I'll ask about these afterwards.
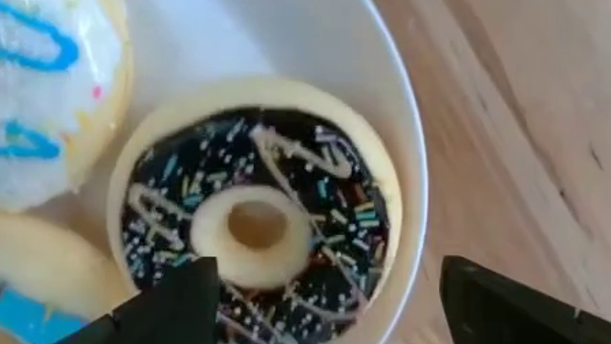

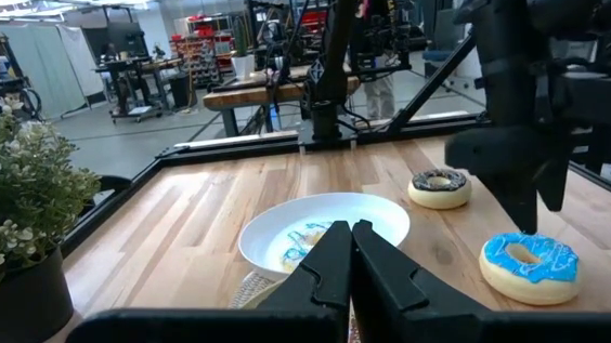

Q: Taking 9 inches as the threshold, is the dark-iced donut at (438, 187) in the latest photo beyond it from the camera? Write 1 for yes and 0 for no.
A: 1
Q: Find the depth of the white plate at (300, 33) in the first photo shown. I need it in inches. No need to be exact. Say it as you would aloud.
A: five inches
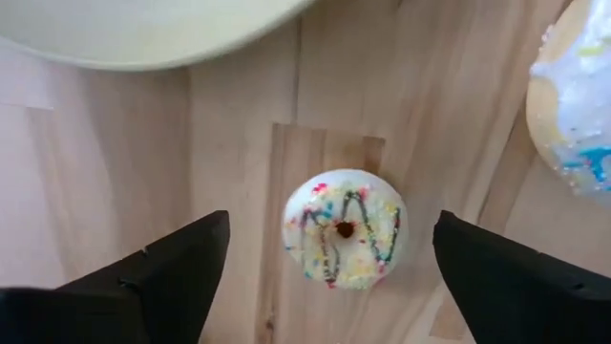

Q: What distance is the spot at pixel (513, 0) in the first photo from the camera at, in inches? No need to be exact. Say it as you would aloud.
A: five inches
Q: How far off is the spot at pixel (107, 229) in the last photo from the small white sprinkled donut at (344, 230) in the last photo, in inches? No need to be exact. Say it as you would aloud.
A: four inches
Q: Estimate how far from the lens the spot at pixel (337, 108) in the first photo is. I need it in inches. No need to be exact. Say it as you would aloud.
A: four inches
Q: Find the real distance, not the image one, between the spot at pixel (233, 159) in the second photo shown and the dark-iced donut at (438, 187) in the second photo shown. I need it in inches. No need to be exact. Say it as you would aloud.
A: nineteen inches
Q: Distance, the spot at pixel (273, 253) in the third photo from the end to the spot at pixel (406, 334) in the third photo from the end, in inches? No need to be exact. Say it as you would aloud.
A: three inches
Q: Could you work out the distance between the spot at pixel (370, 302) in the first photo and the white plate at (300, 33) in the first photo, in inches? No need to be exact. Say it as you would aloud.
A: three inches
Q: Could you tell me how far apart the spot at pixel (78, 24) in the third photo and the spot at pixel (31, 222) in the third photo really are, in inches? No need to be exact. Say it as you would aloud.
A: four inches
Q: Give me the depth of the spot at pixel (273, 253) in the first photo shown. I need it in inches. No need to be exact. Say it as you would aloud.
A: four inches
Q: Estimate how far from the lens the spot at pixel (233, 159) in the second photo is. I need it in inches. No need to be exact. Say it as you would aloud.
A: thirty-one inches
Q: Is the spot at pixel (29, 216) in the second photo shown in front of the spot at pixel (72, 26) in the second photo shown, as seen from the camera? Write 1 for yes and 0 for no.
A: 1
